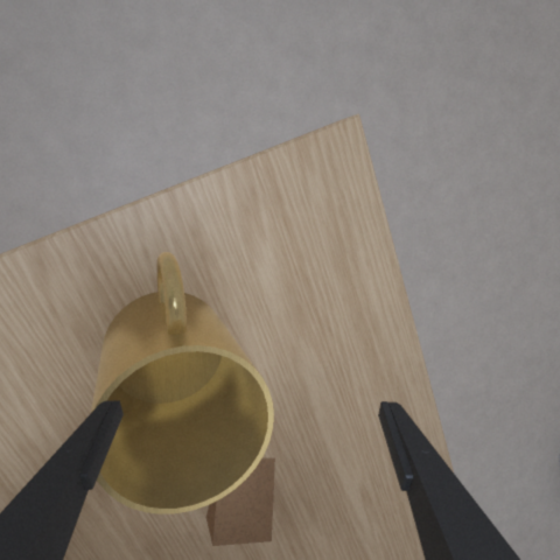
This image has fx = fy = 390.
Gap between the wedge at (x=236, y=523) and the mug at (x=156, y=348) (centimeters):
6.4
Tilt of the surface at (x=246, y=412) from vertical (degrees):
0
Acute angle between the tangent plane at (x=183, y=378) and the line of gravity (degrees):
90
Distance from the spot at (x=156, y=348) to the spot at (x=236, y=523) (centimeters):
21.8
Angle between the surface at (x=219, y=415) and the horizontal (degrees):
90
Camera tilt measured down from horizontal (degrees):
66
